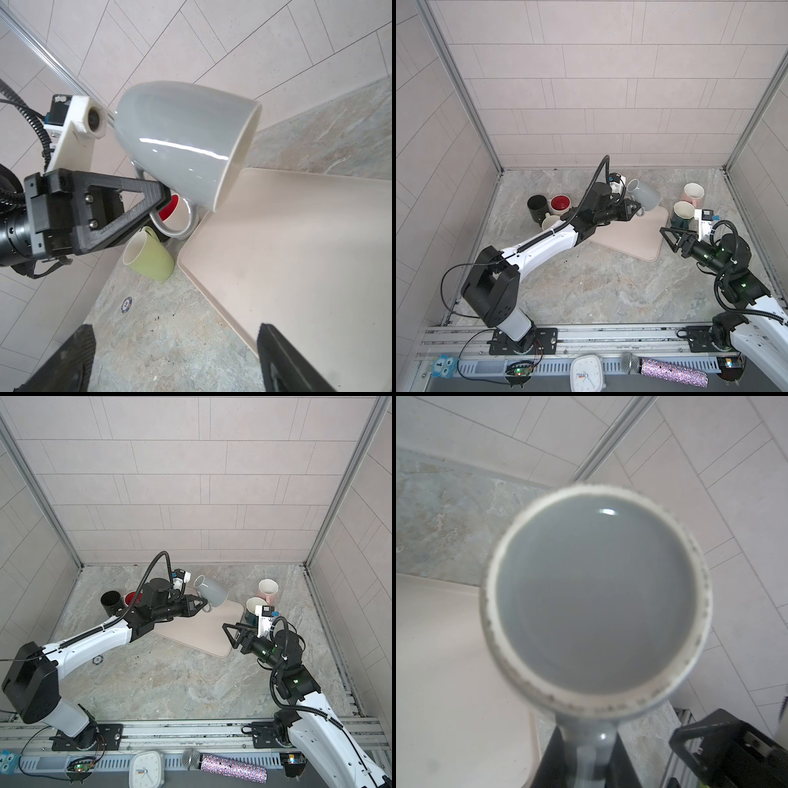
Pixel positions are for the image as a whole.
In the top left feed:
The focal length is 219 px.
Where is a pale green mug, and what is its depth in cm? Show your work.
Position in the image: (148, 260)
Edges: (134, 271), (163, 246)
Size in pixels = sqrt((163 - 134)^2 + (271 - 246)^2) = 38 px
True size: about 8.2 cm
Depth = focal length * true size / size in pixels = 219 * 8.2 / 38 = 47.3 cm
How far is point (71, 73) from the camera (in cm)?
78.3
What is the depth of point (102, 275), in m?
0.824
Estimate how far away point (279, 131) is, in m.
0.530
